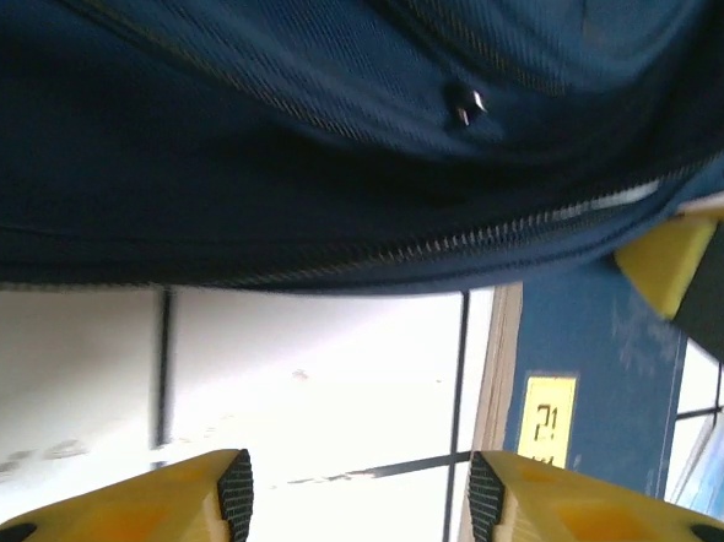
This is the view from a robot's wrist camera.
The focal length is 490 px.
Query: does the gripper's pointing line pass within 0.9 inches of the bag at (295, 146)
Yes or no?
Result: No
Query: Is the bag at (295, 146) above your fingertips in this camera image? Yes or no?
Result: Yes
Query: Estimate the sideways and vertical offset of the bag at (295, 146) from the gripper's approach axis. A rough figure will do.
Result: Left: 2 centimetres, up: 5 centimetres
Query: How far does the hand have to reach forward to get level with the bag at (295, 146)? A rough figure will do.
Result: 5 centimetres
